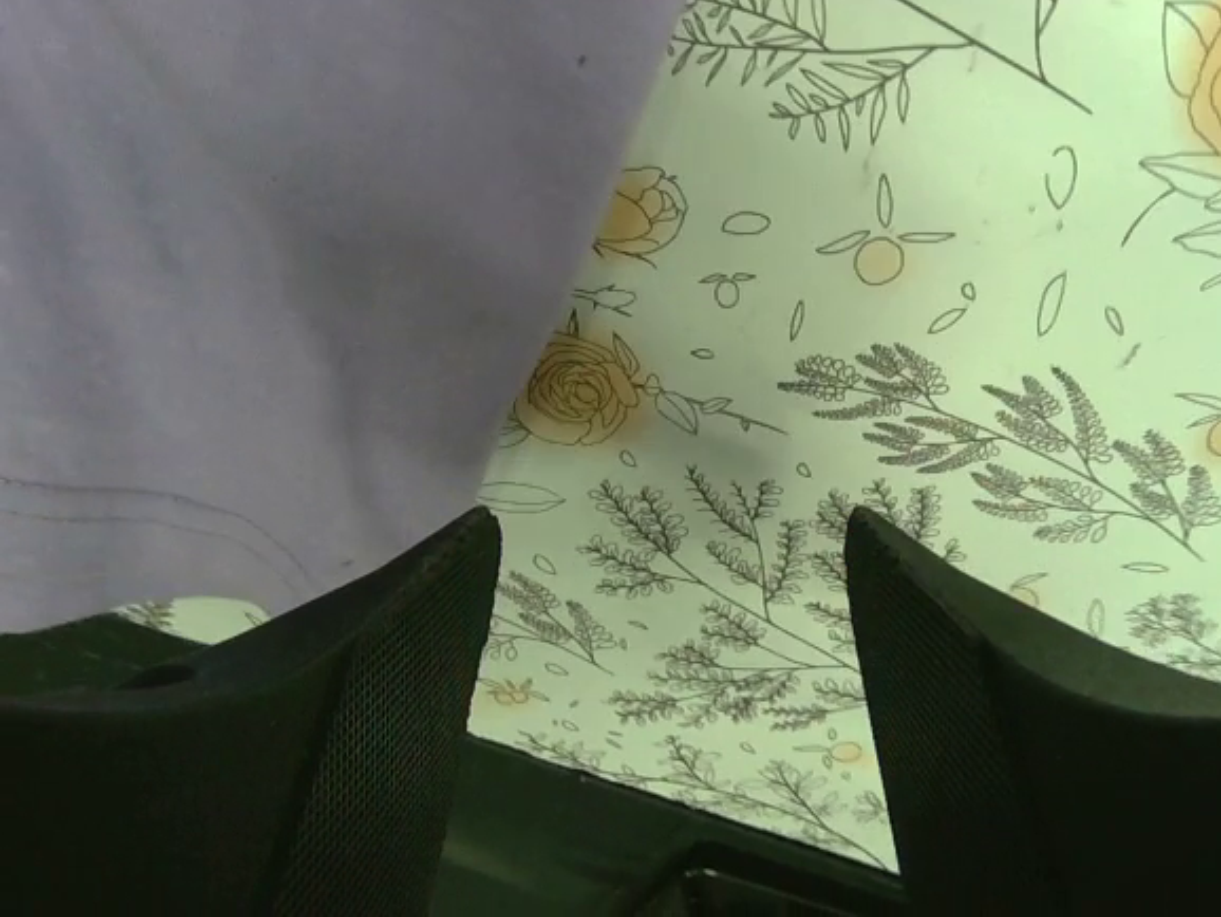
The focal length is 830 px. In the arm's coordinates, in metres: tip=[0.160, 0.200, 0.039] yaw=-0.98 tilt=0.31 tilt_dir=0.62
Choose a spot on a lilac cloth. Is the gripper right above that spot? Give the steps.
Lilac cloth: at (311, 136)
Where the gripper would land: (671, 437)
Error right in the picture ≈ -0.061 m
Error up in the picture ≈ 0.062 m
Picture right, in the arm's axes = (cos(yaw), sin(yaw)) = (cos(-0.98), sin(-0.98)) = (0.557, -0.830)
Picture up, in the arm's axes = (-sin(yaw), cos(yaw)) = (0.830, 0.557)
Move = error right × picture right + error up × picture up = -0.061 × (0.557, -0.830) + 0.062 × (0.830, 0.557) = (0.017, 0.085) m
Target = tip + move = (0.160, 0.200) + (0.017, 0.085) = (0.177, 0.285) m
Length of the move = √(0.017² + 0.085²) = 0.087 m
Lined up (within 0.02 m)? 0.087 ≥ 0.02, so no
